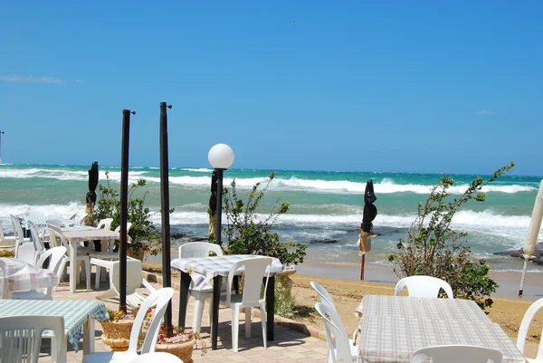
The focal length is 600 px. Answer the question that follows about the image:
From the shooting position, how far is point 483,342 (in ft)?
9.86

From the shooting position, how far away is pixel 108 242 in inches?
329

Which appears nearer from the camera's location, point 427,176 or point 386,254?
point 386,254

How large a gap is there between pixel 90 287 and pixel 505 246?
39.5 ft

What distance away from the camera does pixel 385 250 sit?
1420cm

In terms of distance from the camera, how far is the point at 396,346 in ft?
9.62

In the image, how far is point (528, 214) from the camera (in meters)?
25.9

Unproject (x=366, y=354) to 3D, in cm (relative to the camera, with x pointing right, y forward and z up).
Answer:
(45, 287, -82)

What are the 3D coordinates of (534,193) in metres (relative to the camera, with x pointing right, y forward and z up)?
(16.57, 37.91, -0.74)

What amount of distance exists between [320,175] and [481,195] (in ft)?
152

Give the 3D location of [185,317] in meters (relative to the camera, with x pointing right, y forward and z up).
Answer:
(-0.84, 5.92, -1.34)

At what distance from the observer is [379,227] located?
20.5 metres

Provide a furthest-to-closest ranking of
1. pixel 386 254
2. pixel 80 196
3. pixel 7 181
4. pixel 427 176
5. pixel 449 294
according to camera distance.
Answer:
1. pixel 427 176
2. pixel 7 181
3. pixel 80 196
4. pixel 386 254
5. pixel 449 294

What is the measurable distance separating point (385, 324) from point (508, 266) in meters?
10.1

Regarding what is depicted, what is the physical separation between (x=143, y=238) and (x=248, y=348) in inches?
191

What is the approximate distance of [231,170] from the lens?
5766cm

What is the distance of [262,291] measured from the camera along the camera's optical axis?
21.0ft

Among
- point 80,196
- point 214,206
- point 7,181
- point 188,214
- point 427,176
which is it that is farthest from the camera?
point 427,176

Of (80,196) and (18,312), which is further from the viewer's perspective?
(80,196)

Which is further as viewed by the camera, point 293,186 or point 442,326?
point 293,186

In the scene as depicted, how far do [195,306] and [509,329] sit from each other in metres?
3.62

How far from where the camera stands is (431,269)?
651 centimetres

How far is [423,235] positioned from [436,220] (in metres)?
0.22
